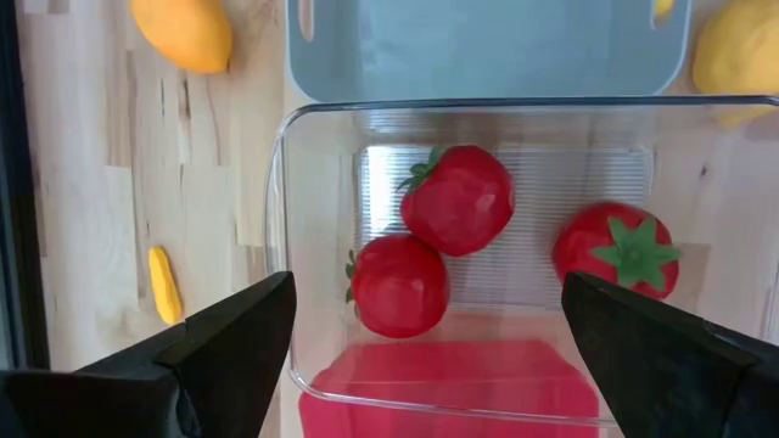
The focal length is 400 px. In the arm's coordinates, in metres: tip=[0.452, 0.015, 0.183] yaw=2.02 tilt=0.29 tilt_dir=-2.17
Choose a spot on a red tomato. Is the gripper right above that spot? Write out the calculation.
Red tomato: pixel (458, 200)
Spot straight below the gripper: (443, 235)
Offset right in the picture ≈ 0.008 m
Offset up in the picture ≈ 0.022 m
Picture right, in the arm's axes = (cos(yaw), sin(yaw)) = (cos(2.02), sin(2.02)) = (-0.434, 0.901)
Picture up, in the arm's axes = (-sin(yaw), cos(yaw)) = (-0.901, -0.434)
Move = offset right × picture right + offset up × picture up = 0.008 × (-0.434, 0.901) + 0.022 × (-0.901, -0.434) = (-0.023, -0.002) m
Target = tip + move = (0.452, 0.015) + (-0.023, -0.002) = (0.429, 0.013) m
Distance to move = √((-0.023)² + (-0.002)²) = 0.023 m
Lined up (within 0.02 m)? 0.023 ≥ 0.02, so no
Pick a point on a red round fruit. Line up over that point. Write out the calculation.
Red round fruit: pixel (398, 279)
Spot straight below the gripper: (443, 235)
Offset right in the picture ≈ -0.026 m
Offset up in the picture ≈ -0.025 m
Picture right, in the arm's axes = (cos(yaw), sin(yaw)) = (cos(2.02), sin(2.02)) = (-0.434, 0.901)
Picture up, in the arm's axes = (-sin(yaw), cos(yaw)) = (-0.901, -0.434)
Move = offset right × picture right + offset up × picture up = -0.026 × (-0.434, 0.901) + (-0.025) × (-0.901, -0.434) = (0.034, -0.013) m
Target = tip + move = (0.452, 0.015) + (0.034, -0.013) = (0.486, 0.002) m
Distance to move = √(0.034² + (-0.013)²) = 0.036 m
Lined up to begin with (within 0.02 m)? 0.036 ≥ 0.02, so no
